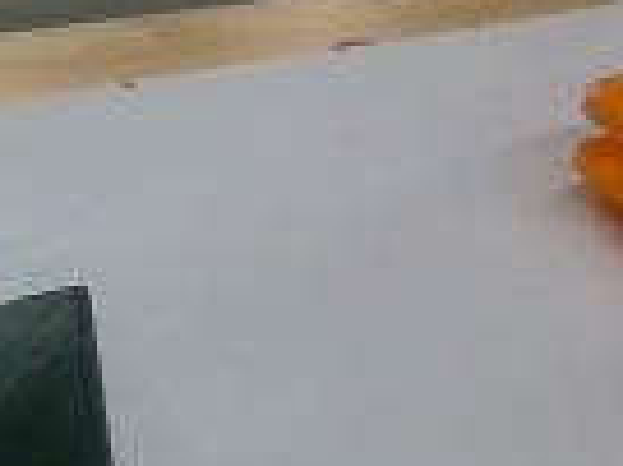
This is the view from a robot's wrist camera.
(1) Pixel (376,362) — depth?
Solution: 0.318 m
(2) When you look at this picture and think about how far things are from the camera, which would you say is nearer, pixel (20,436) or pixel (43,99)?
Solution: Pixel (20,436)
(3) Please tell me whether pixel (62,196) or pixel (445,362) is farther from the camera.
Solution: Pixel (62,196)
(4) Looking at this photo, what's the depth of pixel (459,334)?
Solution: 0.333 m
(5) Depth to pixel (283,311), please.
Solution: 0.335 m
